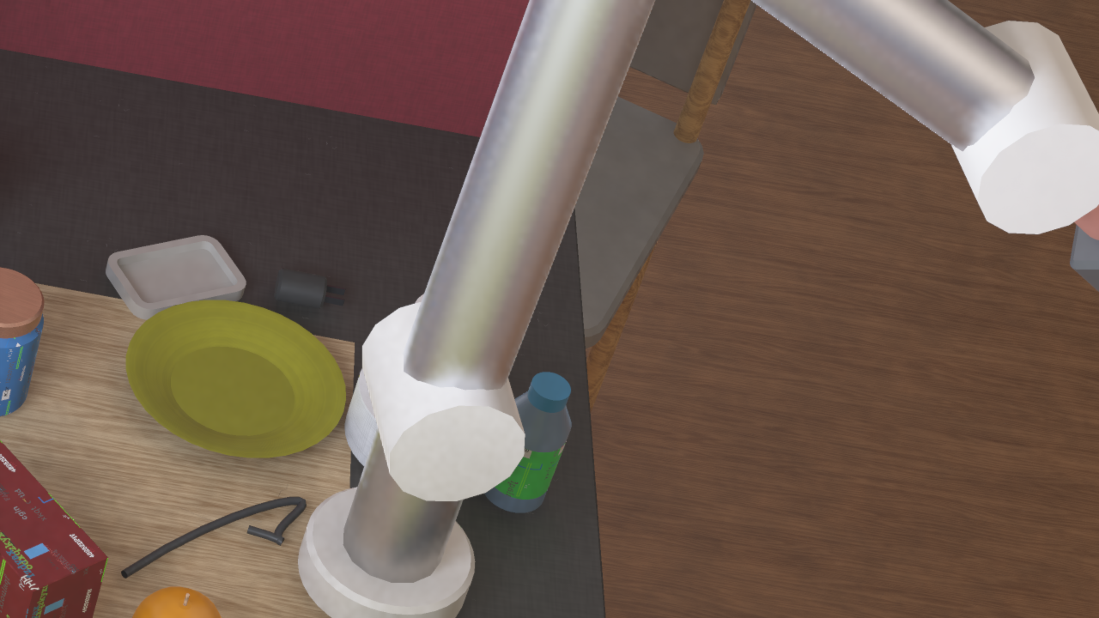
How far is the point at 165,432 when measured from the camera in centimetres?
245.9

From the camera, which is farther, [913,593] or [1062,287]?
[1062,287]

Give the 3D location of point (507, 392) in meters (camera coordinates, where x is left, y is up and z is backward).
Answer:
(0.029, -0.058, -2.266)

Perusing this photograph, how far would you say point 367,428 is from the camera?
247.2 centimetres

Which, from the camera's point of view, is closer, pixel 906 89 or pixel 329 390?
pixel 906 89

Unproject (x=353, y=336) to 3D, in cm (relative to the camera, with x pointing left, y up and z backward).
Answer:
(15.5, -2.2, -259.3)

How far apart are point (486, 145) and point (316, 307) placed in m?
0.506

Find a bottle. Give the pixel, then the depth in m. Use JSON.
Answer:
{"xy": [539, 444], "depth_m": 2.449}

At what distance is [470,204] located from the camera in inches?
84.76

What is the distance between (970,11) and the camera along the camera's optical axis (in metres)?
4.915

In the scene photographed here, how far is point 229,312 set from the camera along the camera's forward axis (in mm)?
2552

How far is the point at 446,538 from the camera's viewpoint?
2358mm

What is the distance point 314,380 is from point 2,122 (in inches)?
14.32

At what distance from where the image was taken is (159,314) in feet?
8.281

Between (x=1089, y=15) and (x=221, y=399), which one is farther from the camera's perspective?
(x=1089, y=15)

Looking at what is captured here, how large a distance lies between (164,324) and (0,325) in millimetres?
193

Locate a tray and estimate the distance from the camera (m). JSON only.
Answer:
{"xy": [174, 275], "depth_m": 2.585}

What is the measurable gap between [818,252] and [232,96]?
173.5 centimetres

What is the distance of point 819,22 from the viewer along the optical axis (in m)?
2.045
